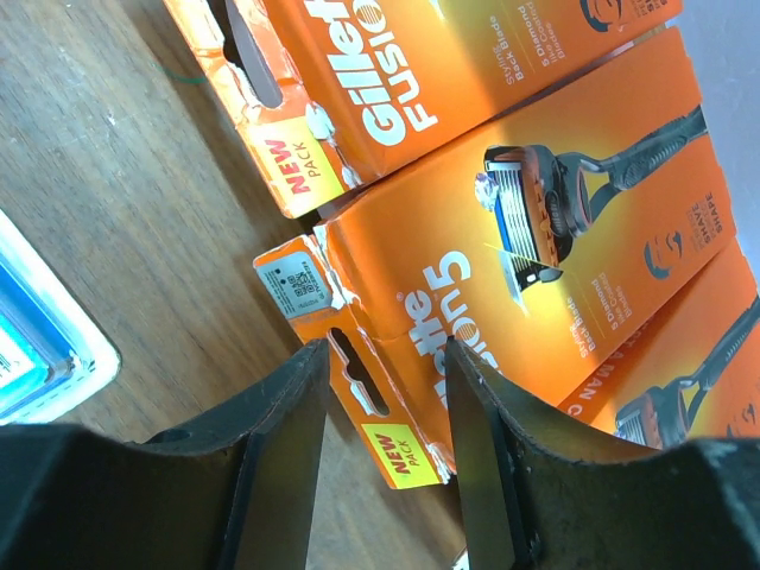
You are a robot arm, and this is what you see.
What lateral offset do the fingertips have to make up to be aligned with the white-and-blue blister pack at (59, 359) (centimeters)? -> 9.2 centimeters to the left
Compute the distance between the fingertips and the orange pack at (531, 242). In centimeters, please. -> roughly 6.0 centimeters
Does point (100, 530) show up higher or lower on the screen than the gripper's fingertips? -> lower
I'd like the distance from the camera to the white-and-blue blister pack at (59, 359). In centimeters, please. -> roughly 13.2 centimeters
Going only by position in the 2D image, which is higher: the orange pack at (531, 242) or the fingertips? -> the orange pack at (531, 242)
